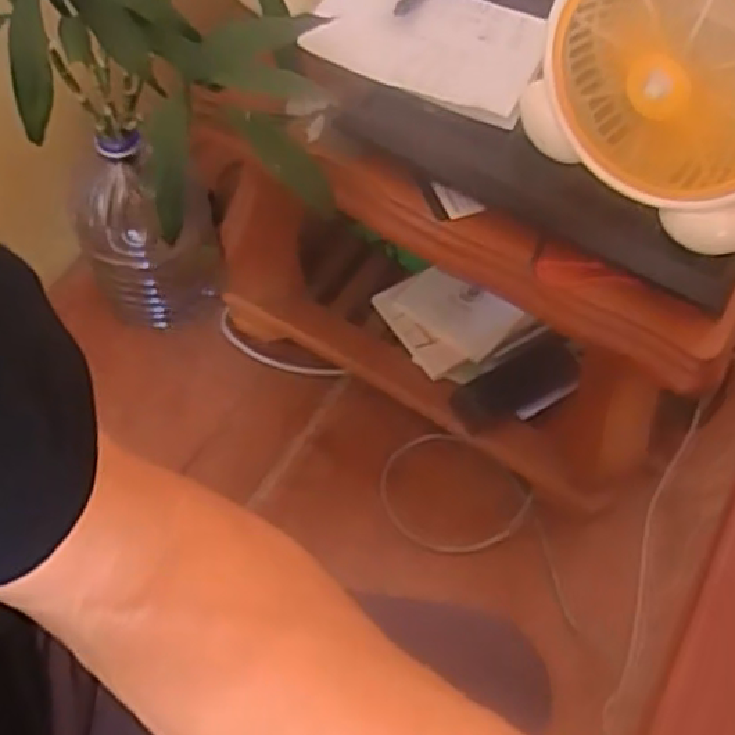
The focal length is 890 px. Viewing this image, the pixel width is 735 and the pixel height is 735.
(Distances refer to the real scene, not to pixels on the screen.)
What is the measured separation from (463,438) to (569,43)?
1.773ft

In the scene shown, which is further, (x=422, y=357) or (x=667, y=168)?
(x=422, y=357)

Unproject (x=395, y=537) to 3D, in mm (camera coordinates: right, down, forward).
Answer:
(36, 212, 1128)

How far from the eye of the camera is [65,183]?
39.81 inches

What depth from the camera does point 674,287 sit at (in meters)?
0.714

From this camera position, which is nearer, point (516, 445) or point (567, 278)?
point (567, 278)

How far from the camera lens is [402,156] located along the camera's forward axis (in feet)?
2.584

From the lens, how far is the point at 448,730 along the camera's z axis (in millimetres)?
325

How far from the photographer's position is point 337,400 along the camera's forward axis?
1166mm

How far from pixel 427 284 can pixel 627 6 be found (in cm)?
45.3

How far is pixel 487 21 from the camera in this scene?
84.2cm

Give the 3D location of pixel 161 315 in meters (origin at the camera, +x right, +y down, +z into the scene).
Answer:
(-0.272, -0.070, 1.174)

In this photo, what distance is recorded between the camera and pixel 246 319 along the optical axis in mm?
1178

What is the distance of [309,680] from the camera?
1.098 feet

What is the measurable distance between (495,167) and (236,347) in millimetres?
552

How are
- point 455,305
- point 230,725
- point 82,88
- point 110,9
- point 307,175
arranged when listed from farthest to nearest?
1. point 455,305
2. point 82,88
3. point 307,175
4. point 110,9
5. point 230,725

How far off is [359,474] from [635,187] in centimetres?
56.7

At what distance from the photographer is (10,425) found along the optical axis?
0.934ft

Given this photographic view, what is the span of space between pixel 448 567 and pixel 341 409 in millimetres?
239

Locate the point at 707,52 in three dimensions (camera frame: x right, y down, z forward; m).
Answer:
(0.253, -0.234, 0.640)

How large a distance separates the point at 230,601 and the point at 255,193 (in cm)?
71.7

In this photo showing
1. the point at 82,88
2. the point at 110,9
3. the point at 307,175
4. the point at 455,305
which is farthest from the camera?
the point at 455,305
